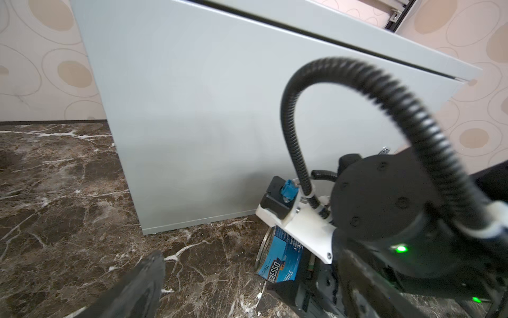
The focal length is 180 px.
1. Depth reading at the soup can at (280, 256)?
The soup can at (280, 256) is at a depth of 27.7 centimetres.
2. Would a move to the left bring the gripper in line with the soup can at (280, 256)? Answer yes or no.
No.
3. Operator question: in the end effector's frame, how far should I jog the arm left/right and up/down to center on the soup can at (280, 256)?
The alignment correction needed for the soup can at (280, 256) in the gripper frame is 4.7 centimetres right and 16.3 centimetres down.
